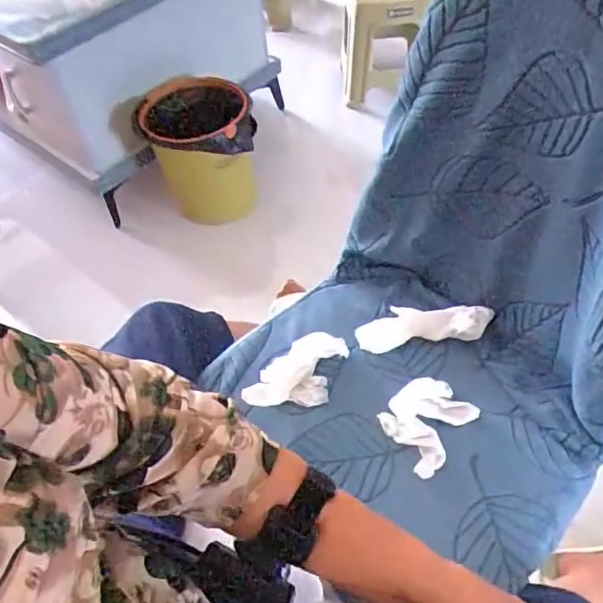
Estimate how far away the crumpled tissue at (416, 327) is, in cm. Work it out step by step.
Edge pixels: (354, 335), (494, 315)
Actual size ≈ 17.4 cm
Apparent size = √((494 − 354)² + (335 − 315)²) = 141 px
Focal length ≈ 550 px
Depth = focal length × actual size / apparent size = 550 × 17.4 / 141 = 67.9 cm
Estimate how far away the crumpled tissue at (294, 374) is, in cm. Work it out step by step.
Edge pixels: (268, 406), (342, 338)
Actual size ≈ 11.8 cm
Apparent size = √((342 − 268)² + (406 − 338)²) = 100 px
Depth = focal length × actual size / apparent size = 550 × 11.8 / 100 = 64.9 cm
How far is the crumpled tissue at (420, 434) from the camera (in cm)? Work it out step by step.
Edge pixels: (469, 402), (413, 472)
Actual size ≈ 9.8 cm
Apparent size = √((469 − 413)² + (472 − 402)²) = 90 px
Depth = focal length × actual size / apparent size = 550 × 9.8 / 90 = 59.9 cm
